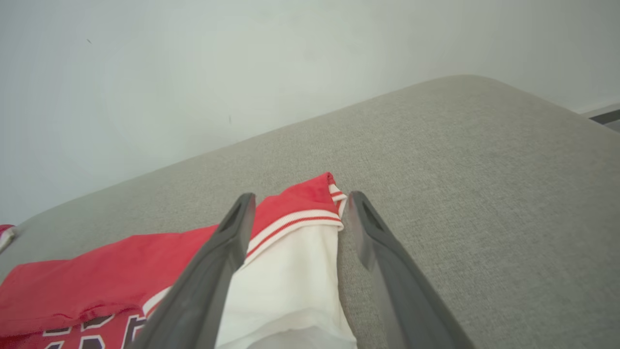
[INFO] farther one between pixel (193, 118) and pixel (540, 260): pixel (193, 118)
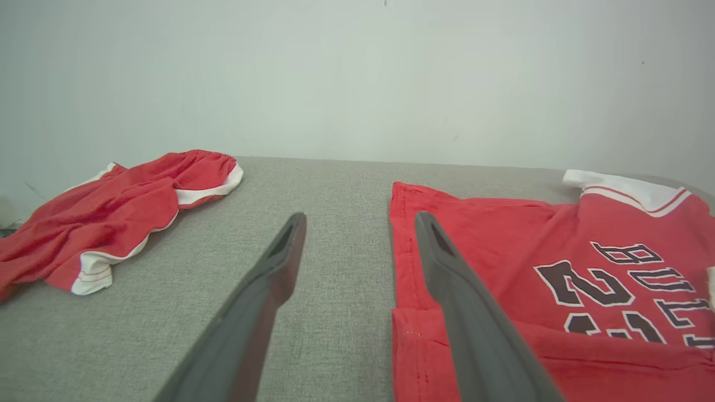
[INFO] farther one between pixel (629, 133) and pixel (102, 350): pixel (629, 133)
